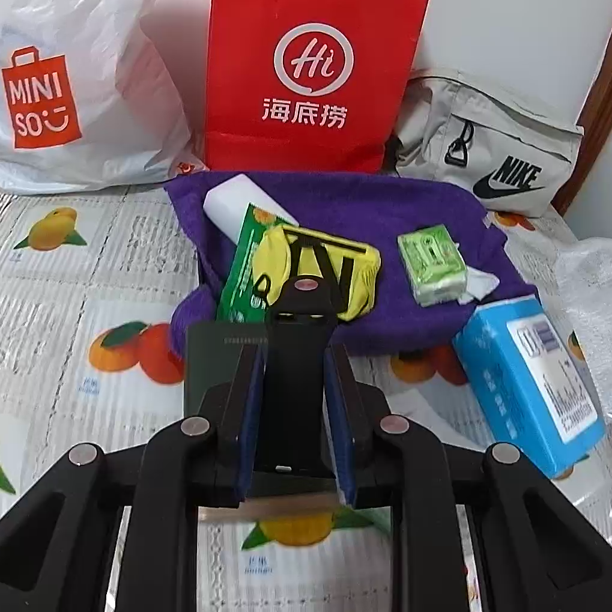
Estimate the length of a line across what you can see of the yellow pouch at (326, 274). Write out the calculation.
True span: about 10.8 cm
Edge pixels: (252, 259), (375, 285)
Apparent span = sqrt((375 - 252)^2 + (285 - 259)^2) = 126 px
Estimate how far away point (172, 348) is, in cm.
25.9
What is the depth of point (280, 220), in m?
0.340
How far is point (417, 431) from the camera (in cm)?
7.2
